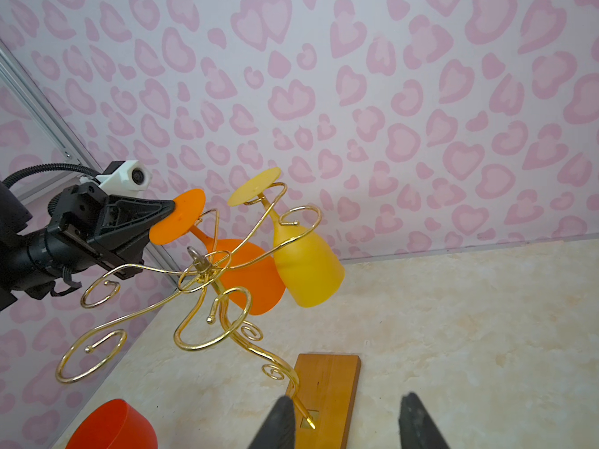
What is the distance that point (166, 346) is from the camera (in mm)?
779

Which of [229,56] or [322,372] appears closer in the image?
[322,372]

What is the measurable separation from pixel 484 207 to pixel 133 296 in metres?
0.967

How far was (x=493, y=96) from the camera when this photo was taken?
472 millimetres

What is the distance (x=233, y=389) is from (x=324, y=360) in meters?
0.197

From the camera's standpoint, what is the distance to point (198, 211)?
353 millimetres

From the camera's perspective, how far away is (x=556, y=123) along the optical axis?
455mm

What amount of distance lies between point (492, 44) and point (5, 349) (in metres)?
1.078

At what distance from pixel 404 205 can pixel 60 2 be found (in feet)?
2.531

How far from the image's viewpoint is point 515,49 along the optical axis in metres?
0.431

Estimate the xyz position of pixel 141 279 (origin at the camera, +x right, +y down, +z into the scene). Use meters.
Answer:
(-0.465, 0.159, 0.979)

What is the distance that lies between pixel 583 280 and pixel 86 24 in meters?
1.032

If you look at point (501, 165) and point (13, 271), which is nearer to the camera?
point (13, 271)

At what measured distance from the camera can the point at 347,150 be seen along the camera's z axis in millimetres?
622

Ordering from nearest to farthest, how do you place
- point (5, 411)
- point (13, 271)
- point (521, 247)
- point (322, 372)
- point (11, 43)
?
point (13, 271) → point (322, 372) → point (521, 247) → point (5, 411) → point (11, 43)

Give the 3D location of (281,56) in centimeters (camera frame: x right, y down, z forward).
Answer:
(-2.7, -28.8, 57.6)

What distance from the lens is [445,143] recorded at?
1.774ft

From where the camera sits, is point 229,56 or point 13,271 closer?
point 13,271

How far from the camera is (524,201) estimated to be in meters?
0.538

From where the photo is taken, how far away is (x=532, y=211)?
54.2cm

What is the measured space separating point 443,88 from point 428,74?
0.035 m

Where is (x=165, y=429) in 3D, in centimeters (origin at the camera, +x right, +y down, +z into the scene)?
(-24.5, 36.0, 58.7)

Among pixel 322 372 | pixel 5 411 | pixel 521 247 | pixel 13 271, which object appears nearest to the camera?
pixel 13 271
